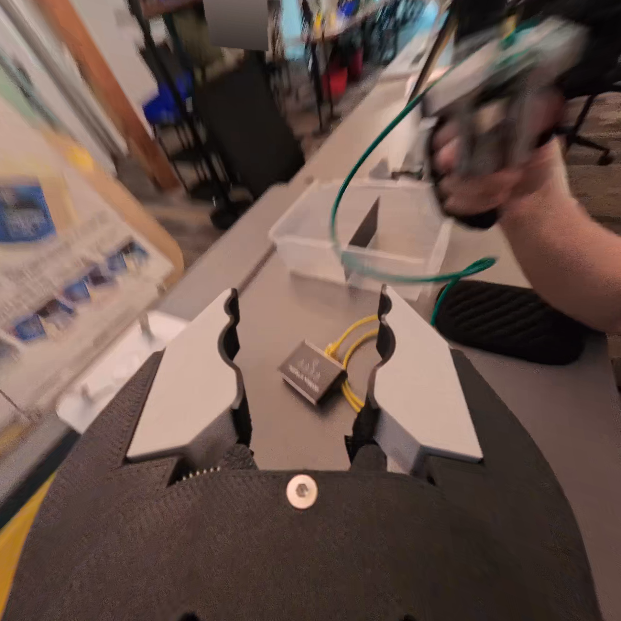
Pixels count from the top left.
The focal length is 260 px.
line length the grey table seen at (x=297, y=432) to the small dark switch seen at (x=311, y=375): 7.7 cm
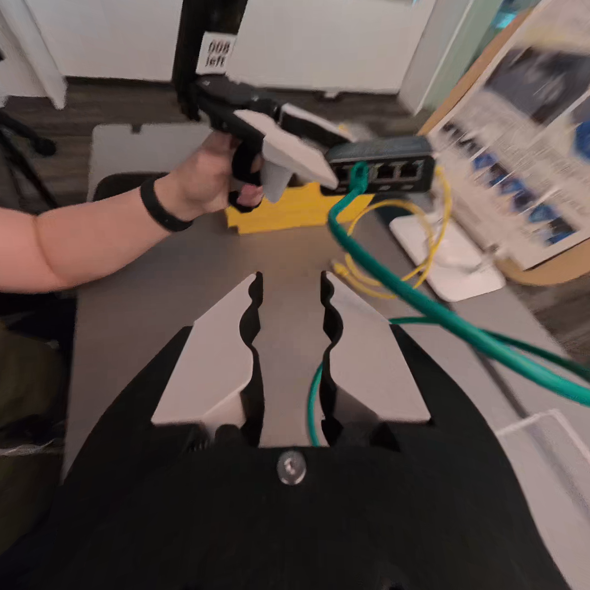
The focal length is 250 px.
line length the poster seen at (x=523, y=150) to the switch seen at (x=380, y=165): 31.1 cm
